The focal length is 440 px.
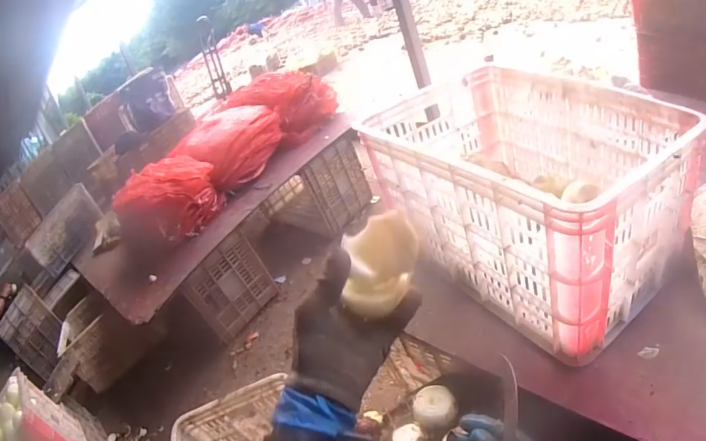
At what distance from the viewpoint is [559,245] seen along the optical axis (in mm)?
411

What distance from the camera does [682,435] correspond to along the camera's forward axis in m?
0.349

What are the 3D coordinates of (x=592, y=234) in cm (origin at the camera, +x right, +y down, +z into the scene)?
(23.6, 0.6, 38.7)

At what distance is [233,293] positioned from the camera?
127.4 cm

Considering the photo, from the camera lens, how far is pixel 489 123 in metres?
0.799

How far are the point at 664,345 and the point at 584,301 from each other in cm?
16.4

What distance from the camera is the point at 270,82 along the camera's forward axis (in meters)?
1.462

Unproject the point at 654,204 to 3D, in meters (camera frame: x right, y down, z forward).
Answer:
(0.357, -0.036, 0.435)

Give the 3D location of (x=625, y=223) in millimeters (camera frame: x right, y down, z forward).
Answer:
(296, -8, 413)

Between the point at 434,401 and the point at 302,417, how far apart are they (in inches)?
14.06

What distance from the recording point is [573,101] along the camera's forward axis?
61.5 centimetres

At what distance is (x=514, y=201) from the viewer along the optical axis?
16.99 inches

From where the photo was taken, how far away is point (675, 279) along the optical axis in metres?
0.483

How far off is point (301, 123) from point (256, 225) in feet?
1.662

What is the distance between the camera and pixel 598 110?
577 millimetres
